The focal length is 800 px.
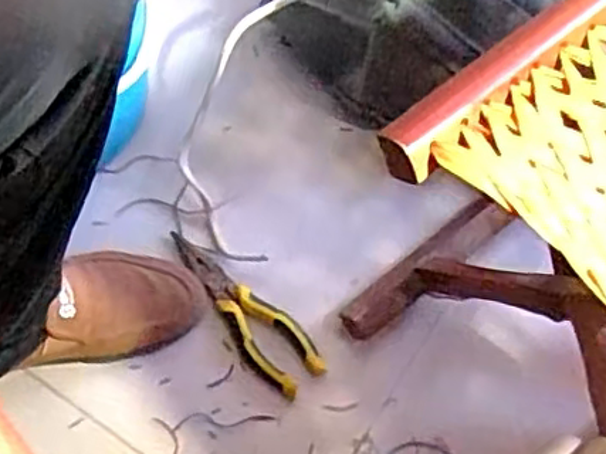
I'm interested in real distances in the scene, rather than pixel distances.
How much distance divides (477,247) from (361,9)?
264mm

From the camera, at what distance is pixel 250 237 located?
76.5cm

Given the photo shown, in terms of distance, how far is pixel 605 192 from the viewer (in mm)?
471

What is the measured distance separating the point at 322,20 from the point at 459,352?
0.36 m

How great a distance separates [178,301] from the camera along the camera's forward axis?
0.70 metres

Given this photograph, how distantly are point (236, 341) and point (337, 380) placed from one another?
95mm

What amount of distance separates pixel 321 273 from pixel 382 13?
0.24m

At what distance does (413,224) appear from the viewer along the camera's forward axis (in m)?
0.76

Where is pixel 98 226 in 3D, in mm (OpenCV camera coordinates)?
(-201, -1, 783)

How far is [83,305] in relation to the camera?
674 millimetres

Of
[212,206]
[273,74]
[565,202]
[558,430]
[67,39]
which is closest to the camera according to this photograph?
[67,39]

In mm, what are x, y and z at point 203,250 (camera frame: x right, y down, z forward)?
(-94, 22, 759)

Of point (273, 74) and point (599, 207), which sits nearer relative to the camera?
point (599, 207)

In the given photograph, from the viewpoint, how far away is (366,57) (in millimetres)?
807

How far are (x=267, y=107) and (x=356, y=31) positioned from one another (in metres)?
0.13

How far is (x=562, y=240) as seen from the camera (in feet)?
1.49

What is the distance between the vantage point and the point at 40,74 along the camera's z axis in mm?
366

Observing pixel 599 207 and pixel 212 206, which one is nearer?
pixel 599 207

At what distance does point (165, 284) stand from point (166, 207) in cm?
10.1

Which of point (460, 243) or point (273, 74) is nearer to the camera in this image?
point (460, 243)

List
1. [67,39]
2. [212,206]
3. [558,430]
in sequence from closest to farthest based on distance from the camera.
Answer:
[67,39]
[558,430]
[212,206]

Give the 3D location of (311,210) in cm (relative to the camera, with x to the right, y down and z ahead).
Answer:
(0.8, -1.6, 77.7)

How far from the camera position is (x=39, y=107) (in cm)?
37.1
